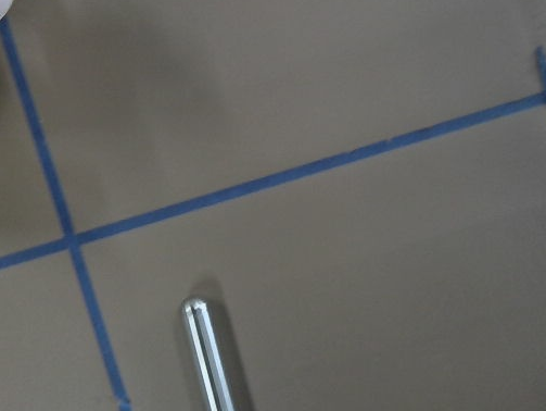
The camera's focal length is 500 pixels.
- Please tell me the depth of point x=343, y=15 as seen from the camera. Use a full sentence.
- The z-distance from the camera to point x=343, y=15 is 40.7 cm.
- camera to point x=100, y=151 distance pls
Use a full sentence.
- Point x=100, y=151 sits 40.5 cm from the camera.
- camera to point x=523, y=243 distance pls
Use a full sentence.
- Looking through the camera, point x=523, y=243 is about 40.6 cm away.
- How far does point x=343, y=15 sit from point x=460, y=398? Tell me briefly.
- Straight-line distance, point x=460, y=398 to point x=343, y=15: 31.9 cm.
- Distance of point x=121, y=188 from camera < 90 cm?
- yes
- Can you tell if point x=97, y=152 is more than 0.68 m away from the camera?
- no
